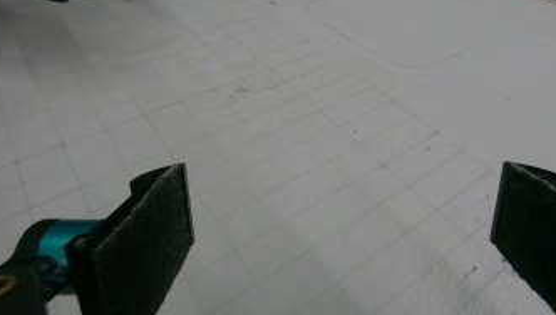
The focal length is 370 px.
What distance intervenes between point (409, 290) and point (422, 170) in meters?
0.074

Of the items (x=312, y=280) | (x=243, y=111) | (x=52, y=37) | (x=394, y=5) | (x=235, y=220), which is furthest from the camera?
(x=394, y=5)

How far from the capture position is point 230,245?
0.557 ft

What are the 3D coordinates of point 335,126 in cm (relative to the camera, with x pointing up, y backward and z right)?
(1.9, -22.7, 3.6)

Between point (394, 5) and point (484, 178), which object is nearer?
point (484, 178)

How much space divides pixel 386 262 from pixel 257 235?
2.40 inches

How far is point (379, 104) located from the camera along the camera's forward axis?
9.50 inches

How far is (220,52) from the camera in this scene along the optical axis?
29.0cm

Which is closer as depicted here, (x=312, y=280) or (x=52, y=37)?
(x=312, y=280)

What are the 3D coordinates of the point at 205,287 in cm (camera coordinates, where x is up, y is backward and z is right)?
(-5.5, -15.6, -3.1)

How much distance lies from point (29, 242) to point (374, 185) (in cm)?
15.5

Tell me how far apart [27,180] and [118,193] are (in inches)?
2.01

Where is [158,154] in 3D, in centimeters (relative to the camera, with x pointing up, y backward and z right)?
(0.1, -21.3, -6.8)

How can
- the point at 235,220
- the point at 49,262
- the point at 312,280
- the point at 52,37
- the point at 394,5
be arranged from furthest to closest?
the point at 394,5 > the point at 52,37 > the point at 235,220 > the point at 312,280 > the point at 49,262

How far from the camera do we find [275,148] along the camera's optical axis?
21.4cm

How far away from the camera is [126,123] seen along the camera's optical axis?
0.763 ft

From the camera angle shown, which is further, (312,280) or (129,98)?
(129,98)

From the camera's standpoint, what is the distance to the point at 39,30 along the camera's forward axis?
1.040 ft

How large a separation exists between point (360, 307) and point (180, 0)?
0.326 meters

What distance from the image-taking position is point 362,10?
13.44 inches

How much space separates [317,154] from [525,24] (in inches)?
10.40

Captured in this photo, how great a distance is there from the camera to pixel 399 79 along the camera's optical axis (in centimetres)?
26.2

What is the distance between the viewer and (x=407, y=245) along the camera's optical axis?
16.7cm
